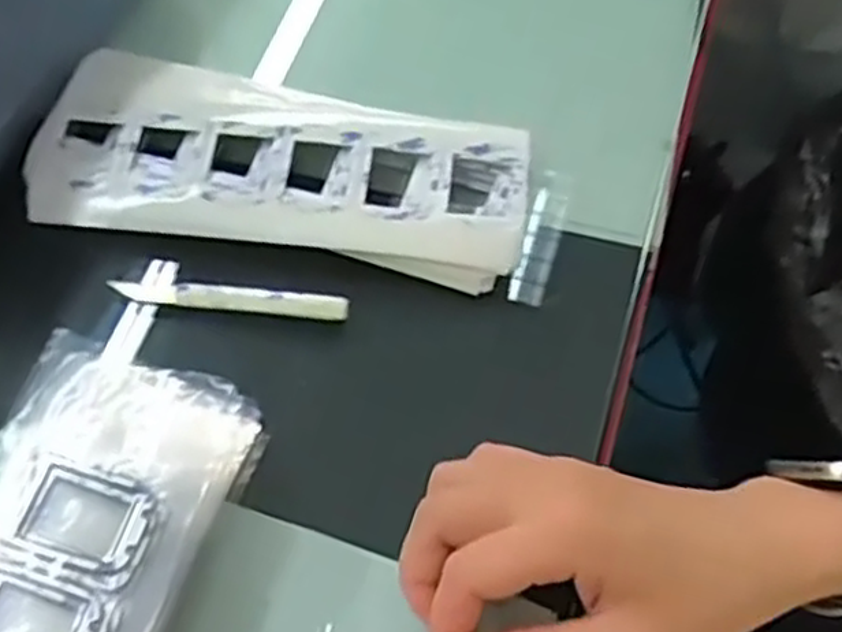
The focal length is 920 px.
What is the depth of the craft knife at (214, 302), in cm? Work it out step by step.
Edge pixels: (111, 288), (349, 311)
Actual size across the view ≈ 10.9 cm
Apparent size = sqrt((349 - 111)^2 + (311 - 288)^2) = 239 px
Depth = focal length * actual size / apparent size = 920 * 10.9 / 239 = 42.0 cm
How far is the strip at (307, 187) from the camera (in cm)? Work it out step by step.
Edge pixels: (34, 134), (527, 215)
Actual size across the view ≈ 24.6 cm
Apparent size = sqrt((527 - 34)^2 + (215 - 134)^2) = 500 px
Depth = focal length * actual size / apparent size = 920 * 24.6 / 500 = 45.3 cm
